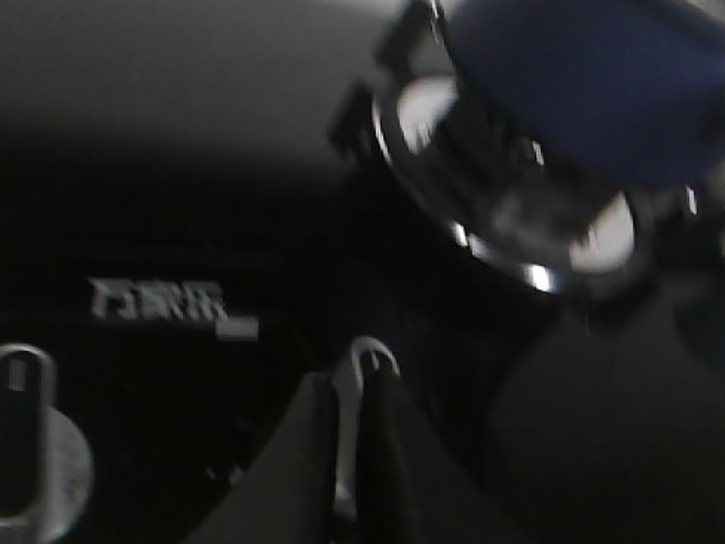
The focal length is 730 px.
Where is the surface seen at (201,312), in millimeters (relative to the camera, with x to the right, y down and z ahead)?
(-57, 14, 257)

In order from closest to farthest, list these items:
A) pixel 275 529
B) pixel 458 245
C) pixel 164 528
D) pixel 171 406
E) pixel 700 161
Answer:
1. pixel 275 529
2. pixel 164 528
3. pixel 171 406
4. pixel 700 161
5. pixel 458 245

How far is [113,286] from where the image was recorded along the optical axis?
0.249 metres

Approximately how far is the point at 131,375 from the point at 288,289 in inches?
2.95

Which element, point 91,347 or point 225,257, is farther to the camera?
point 225,257

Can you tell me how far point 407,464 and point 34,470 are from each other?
0.363ft

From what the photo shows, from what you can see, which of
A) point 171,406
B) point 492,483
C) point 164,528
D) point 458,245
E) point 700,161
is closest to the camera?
point 164,528

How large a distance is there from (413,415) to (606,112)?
0.237 meters

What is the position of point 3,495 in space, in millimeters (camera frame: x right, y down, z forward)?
(-74, 46, 155)

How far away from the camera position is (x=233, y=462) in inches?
8.89

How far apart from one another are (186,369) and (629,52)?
20.2 centimetres

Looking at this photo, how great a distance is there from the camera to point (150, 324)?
0.245 metres

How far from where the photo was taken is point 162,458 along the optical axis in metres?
0.216

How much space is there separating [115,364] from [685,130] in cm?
23.4

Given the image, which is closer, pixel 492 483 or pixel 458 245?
pixel 492 483

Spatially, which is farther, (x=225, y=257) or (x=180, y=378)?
(x=225, y=257)

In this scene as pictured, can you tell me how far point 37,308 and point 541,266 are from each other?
229mm

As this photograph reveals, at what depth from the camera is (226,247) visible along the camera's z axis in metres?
0.284

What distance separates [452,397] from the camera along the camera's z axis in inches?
11.29

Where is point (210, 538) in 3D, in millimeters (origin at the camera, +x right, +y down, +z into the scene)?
(-13, 23, 67)

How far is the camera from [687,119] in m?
0.291

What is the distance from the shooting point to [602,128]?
30.1 cm

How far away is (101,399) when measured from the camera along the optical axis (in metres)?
0.219
